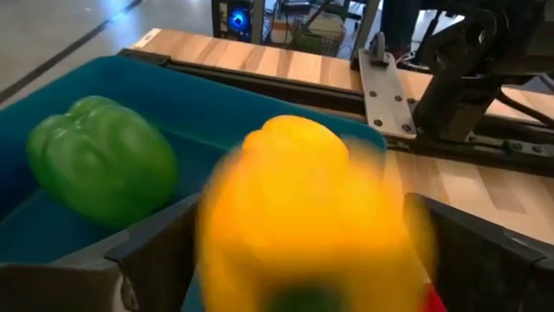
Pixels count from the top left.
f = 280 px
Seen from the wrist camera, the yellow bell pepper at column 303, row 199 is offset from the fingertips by 0.002 m left.
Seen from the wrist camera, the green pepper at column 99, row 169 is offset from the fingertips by 0.110 m left.
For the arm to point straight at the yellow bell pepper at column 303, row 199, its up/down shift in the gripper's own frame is 0.011 m up.
